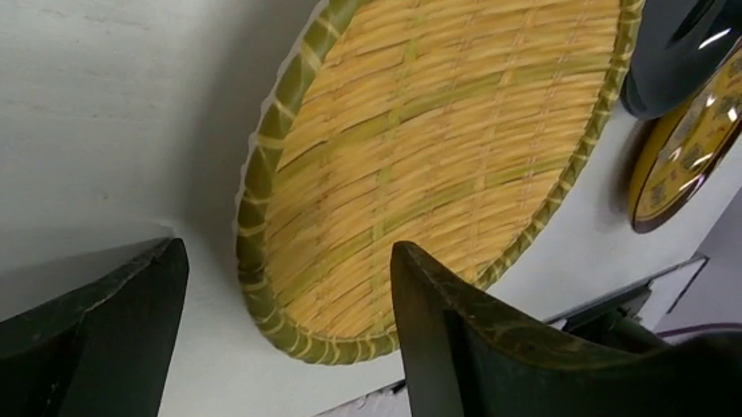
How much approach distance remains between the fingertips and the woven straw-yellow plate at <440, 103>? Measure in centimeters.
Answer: approx. 4.8 cm
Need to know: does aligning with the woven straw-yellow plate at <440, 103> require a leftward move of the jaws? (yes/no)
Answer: no
